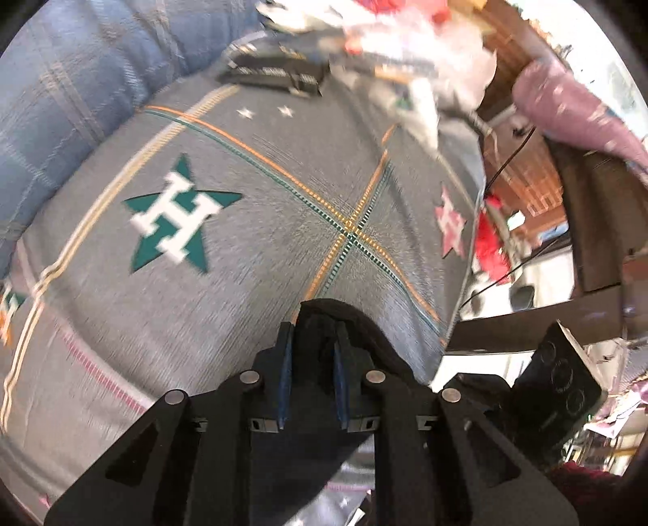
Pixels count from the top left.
### i need the depth for the spot at <134, 394>
(a) 5.1 cm
(b) 28.3 cm
(c) 9.0 cm
(d) 16.0 cm
(d)

### For this image, determine the depth of the spot at <327, 200>.
(a) 26.2 cm
(b) 15.3 cm
(a)

### Which one is farther, camera-wise: the spot at <397, 434> or the spot at <304, 124>?
(a) the spot at <397, 434>
(b) the spot at <304, 124>
(b)

### What is the distance between the camera and the spot at <281, 128>?
(a) 12.2 cm
(b) 5.6 cm
(c) 26.8 cm
(c)

